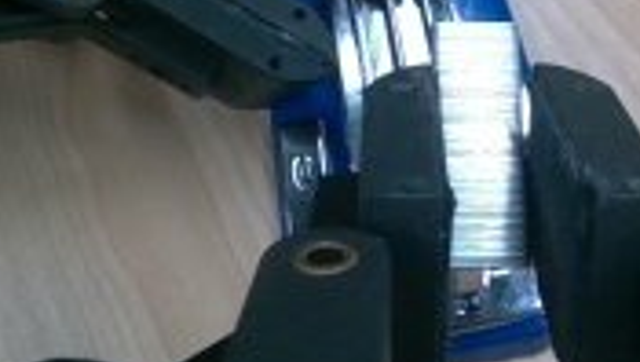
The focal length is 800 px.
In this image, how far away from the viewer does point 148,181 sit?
0.179 metres

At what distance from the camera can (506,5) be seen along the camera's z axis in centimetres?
17.2

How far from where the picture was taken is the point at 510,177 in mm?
91

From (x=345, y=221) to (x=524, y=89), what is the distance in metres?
0.034

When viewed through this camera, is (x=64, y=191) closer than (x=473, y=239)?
No

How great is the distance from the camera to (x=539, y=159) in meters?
0.086

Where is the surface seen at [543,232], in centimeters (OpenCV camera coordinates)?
(2.4, 0.5, 8.4)

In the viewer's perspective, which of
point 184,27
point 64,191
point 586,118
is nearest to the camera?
point 586,118

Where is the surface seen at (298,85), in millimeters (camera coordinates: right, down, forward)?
(-4, -18, 150)

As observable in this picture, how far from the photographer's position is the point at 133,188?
17.9 centimetres

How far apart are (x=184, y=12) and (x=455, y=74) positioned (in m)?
0.062

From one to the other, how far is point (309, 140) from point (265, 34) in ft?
0.085

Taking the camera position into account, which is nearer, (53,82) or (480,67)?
(480,67)

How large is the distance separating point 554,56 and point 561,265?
10.8 centimetres

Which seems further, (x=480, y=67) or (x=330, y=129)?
(x=330, y=129)

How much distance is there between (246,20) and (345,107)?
27 mm

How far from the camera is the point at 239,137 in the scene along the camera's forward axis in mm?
180

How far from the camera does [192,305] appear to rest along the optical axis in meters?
0.168

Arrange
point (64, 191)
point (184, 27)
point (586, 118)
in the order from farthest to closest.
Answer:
point (64, 191) → point (184, 27) → point (586, 118)

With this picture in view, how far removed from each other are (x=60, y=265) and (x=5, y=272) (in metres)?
0.011

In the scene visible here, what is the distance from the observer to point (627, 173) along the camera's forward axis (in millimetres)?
72

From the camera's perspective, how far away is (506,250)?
9.0 cm

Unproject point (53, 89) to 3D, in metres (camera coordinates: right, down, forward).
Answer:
(-0.061, -0.022, 0.191)
